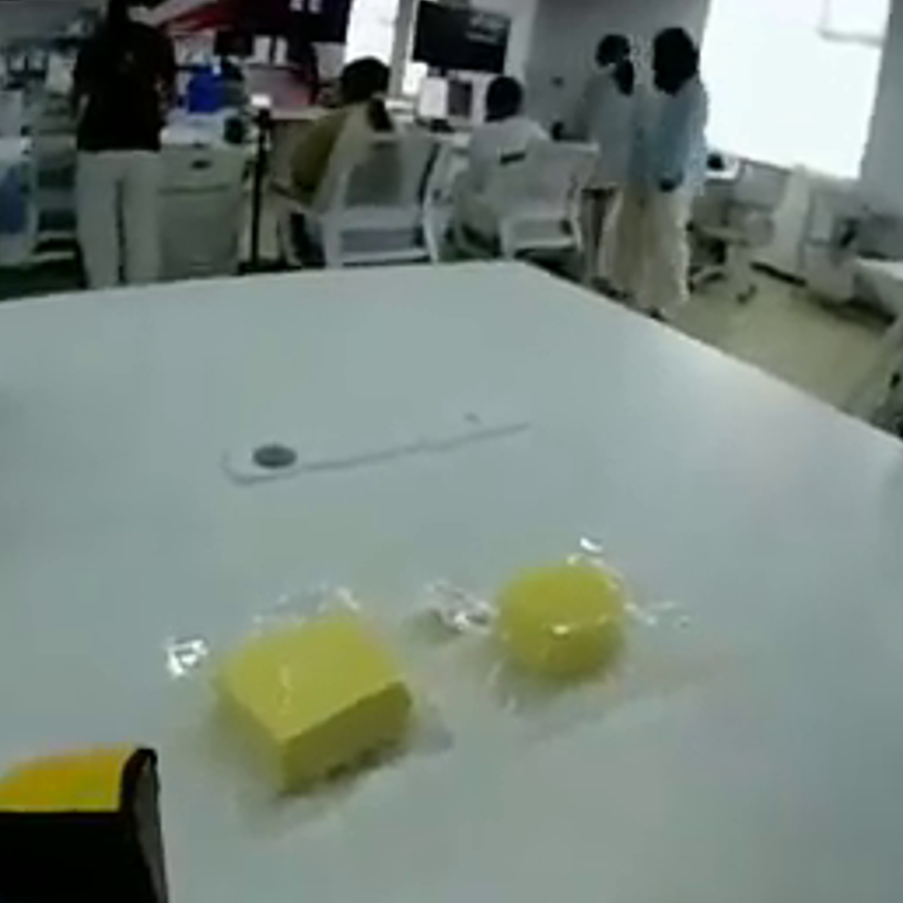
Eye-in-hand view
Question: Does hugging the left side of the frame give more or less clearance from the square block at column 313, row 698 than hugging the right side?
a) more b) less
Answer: b) less

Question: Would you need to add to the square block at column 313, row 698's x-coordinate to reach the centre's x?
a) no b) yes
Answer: b) yes

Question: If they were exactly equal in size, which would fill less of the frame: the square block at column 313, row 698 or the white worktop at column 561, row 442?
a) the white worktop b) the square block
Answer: a) the white worktop

